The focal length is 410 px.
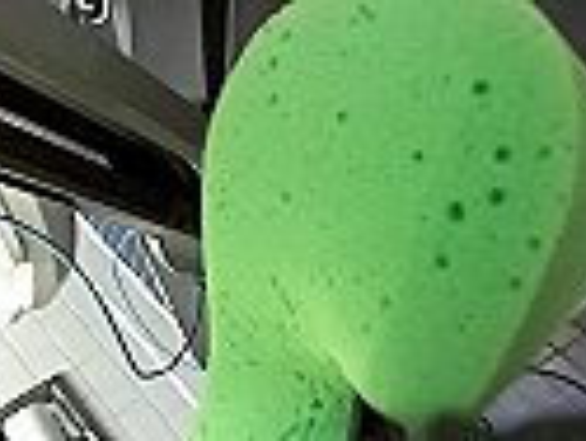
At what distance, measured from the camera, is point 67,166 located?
0.677 ft

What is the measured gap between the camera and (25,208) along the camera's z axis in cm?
56.6

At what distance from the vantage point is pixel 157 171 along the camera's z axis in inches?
10.63

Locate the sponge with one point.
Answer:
(405, 213)

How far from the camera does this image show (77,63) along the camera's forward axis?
194 millimetres

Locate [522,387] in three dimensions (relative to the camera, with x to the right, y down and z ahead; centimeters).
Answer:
(38.8, 28.1, 66.3)

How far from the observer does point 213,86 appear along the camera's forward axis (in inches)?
18.57

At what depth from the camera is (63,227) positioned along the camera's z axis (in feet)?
2.090

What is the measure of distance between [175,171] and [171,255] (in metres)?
0.149

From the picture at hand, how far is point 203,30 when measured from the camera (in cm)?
45.2

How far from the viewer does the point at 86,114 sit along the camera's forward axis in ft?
0.737

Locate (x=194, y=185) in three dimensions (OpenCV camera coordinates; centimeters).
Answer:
(-6.6, -2.4, 28.2)
